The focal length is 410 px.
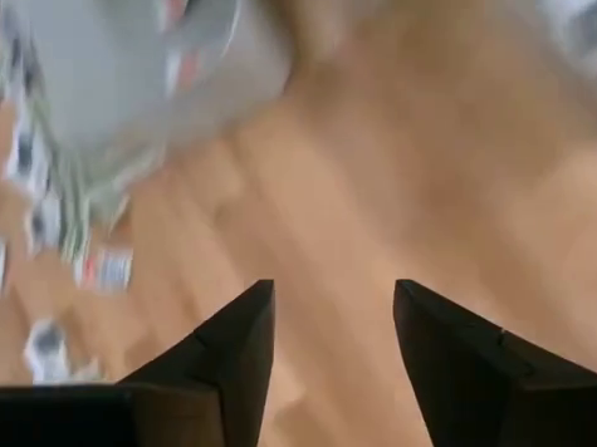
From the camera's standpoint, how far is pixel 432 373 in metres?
0.08

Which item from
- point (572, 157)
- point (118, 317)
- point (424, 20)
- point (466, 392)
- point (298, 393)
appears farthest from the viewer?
point (118, 317)

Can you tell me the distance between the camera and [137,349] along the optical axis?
327 mm

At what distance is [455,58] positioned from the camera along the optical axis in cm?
22.8

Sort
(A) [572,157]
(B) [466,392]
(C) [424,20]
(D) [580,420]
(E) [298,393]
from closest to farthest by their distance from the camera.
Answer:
(D) [580,420] < (B) [466,392] < (A) [572,157] < (C) [424,20] < (E) [298,393]

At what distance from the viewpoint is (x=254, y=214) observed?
28.2cm

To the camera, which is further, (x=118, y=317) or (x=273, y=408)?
(x=118, y=317)

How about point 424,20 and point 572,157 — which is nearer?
point 572,157

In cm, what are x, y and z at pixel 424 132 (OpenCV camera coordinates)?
(7.3, -5.3, 23.6)

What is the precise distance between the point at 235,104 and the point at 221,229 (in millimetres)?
87

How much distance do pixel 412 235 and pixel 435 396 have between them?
0.544ft

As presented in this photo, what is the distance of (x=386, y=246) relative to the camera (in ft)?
0.81

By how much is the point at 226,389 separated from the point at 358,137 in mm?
211

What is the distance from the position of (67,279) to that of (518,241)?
35.5 cm

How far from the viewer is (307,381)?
26.8cm

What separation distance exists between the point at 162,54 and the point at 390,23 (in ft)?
0.56

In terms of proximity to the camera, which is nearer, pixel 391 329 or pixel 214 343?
pixel 214 343

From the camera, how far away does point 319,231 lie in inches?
10.36

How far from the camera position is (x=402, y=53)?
0.24 metres

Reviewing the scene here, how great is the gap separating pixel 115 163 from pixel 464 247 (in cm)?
26.9

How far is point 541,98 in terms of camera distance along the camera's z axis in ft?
0.69

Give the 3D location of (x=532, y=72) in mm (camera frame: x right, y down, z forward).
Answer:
(124, -80, 213)

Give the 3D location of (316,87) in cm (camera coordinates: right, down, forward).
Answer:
(1.2, -8.8, 26.3)
